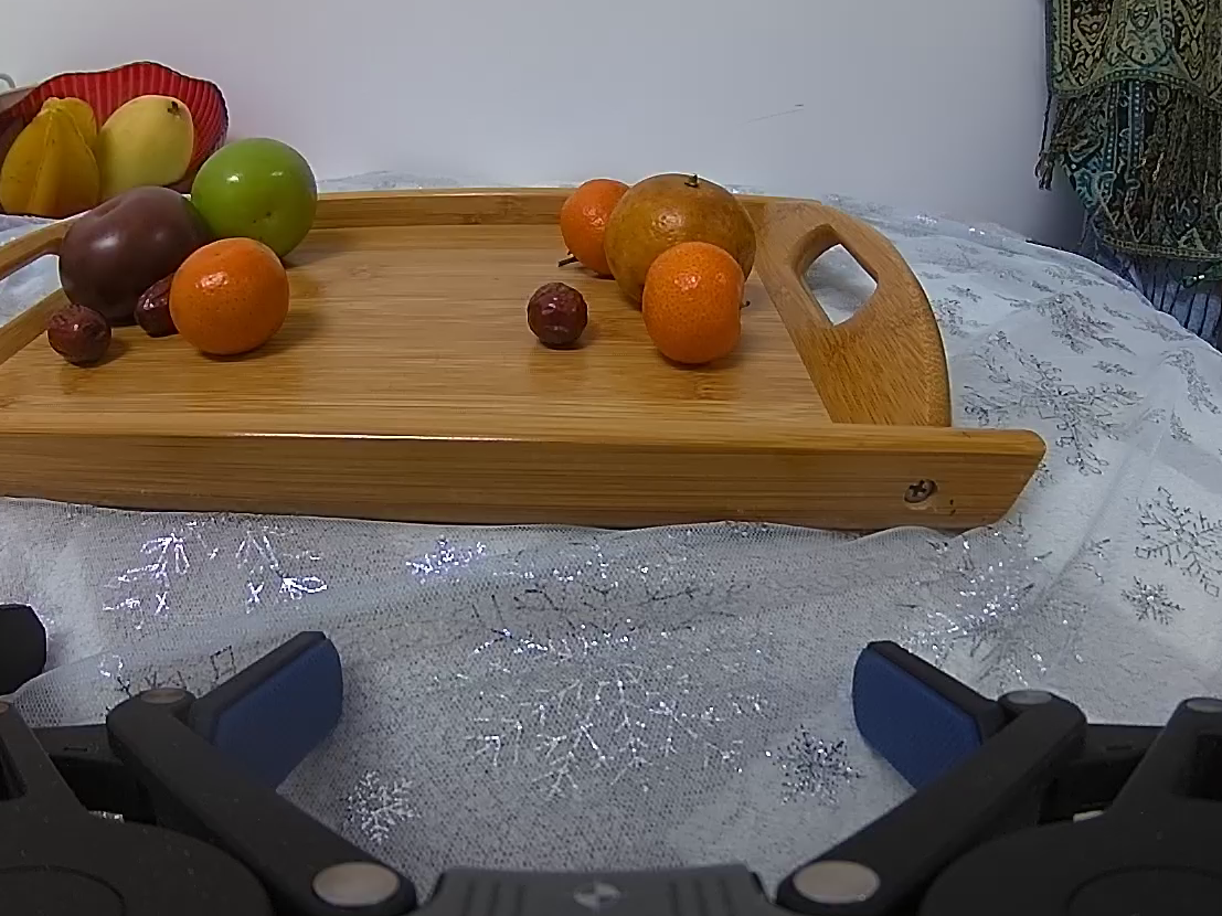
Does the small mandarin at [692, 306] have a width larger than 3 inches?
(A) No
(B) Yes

A

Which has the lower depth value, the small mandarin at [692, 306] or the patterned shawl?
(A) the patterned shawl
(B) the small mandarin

B

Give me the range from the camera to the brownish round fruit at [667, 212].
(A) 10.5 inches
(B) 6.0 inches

A

